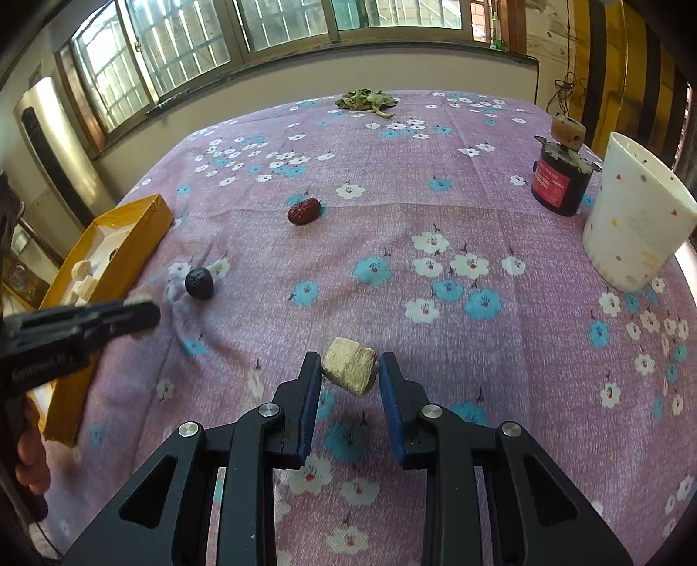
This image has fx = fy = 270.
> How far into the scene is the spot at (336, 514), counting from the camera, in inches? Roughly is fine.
About 4 inches.
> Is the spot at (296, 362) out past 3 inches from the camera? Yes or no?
Yes.
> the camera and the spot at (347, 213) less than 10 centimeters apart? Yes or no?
No.
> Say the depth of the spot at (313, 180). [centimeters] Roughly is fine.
About 26 centimeters.
